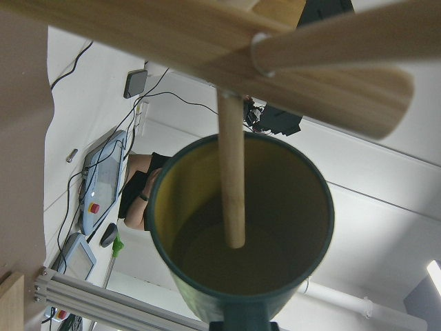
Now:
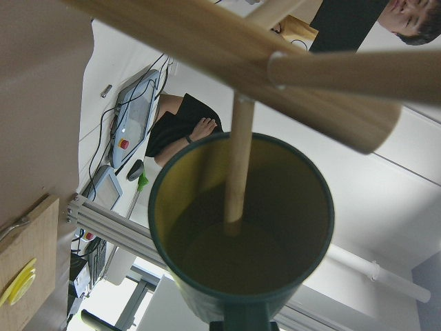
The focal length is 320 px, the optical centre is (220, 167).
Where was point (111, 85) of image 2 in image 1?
[76, 149]
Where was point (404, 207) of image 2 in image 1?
[383, 237]
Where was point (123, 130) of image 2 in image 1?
[92, 194]
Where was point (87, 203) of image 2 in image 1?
[56, 277]
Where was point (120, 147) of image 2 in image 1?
[91, 212]
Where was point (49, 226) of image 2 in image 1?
[13, 309]
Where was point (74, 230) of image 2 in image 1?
[43, 310]
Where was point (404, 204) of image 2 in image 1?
[383, 234]
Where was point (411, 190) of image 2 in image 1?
[386, 219]
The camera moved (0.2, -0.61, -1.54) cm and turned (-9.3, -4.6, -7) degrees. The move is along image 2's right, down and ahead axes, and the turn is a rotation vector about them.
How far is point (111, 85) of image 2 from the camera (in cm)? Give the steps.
Same point in image 1: (76, 149)
Lens distortion: small
Corrected for the turn = (76, 149) rotated by (9.3, 4.6, 7) degrees = (109, 82)
Shift in y = 82 - 85 = -3 px, too small to triangulate
Estimated depth ≈ 81.7 cm
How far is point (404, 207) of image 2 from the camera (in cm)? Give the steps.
Same point in image 1: (383, 237)
Lens distortion: small
Corrected for the turn = (383, 237) rotated by (9.3, 4.6, 7) degrees = (405, 207)
Shift in x = 405 - 404 = 1 px, too small to triangulate
Estimated depth ≈ 263.2 cm
